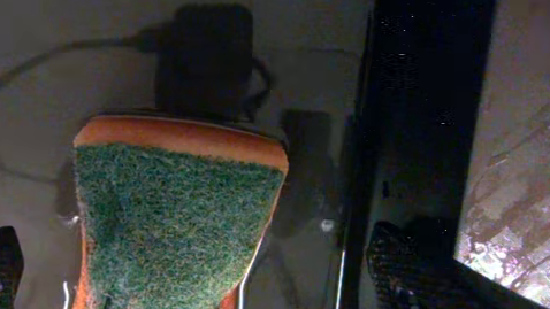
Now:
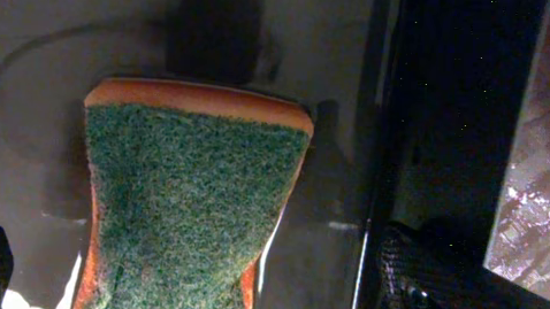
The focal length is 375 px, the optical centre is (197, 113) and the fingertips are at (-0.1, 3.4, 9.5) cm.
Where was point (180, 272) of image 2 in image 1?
[162, 304]
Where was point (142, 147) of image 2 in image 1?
[127, 184]
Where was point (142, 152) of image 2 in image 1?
[127, 188]
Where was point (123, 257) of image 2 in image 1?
[111, 288]
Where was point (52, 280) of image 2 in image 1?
[46, 306]
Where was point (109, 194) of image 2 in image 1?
[98, 229]
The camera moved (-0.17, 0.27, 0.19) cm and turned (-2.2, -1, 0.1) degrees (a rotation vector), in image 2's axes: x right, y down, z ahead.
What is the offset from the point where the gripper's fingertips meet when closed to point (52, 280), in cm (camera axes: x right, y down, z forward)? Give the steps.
Match in image 1: (46, 306)
Lens distortion: small
Without the rotation = (46, 306) rotated by (2.2, 1, -0.1) degrees = (57, 287)
Parallax in y = 287 - 280 = 7 px, too small to triangulate
Depth ≈ 12.3 cm
Right of the camera = (x - centre x) · depth / focal length = (52 - 197) · 12.3 / 375 = -4.8 cm
Down from the camera = (y - centre y) · depth / focal length = (280 - 113) · 12.3 / 375 = 5.5 cm
Offset = (right, down, depth) - fingertips = (-4.8, 5.5, 12.3) - (-0.1, 3.4, 9.5) = (-4.7, 2.1, 2.8) cm
Is that point where the fingertips would close? no
